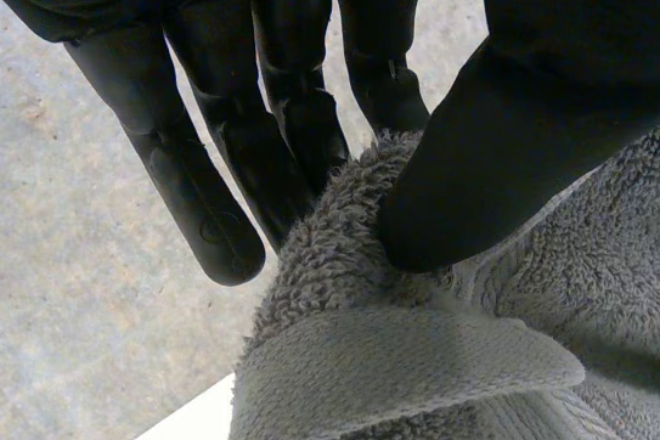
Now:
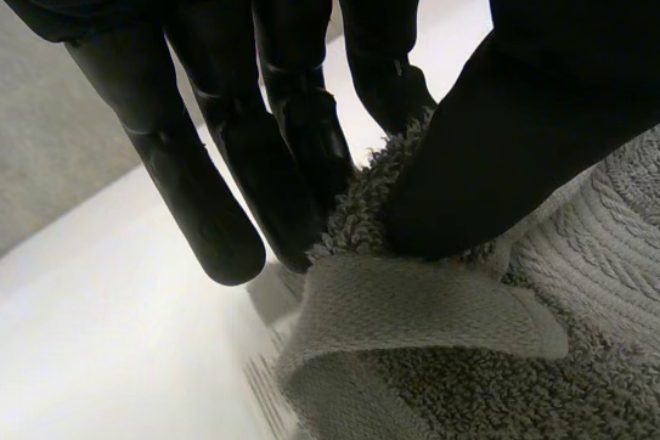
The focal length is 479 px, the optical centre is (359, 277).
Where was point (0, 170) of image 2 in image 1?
[53, 431]
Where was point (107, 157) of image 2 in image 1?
[140, 413]
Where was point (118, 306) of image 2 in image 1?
out of view
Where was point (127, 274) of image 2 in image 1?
out of view
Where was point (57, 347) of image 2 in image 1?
out of view
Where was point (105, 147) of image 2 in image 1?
[139, 405]
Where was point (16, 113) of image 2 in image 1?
[74, 385]
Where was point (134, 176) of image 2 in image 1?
[160, 430]
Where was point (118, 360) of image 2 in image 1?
out of view
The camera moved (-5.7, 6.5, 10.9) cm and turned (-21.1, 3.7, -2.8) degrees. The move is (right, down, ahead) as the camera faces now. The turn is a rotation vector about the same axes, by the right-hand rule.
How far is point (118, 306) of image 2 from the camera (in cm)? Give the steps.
Match in image 1: out of view, so can't triangulate
Depth by eye ~ 33.4 cm
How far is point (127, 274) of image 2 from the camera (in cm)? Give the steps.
Match in image 1: out of view, so can't triangulate
Depth by eye ~ 36.8 cm
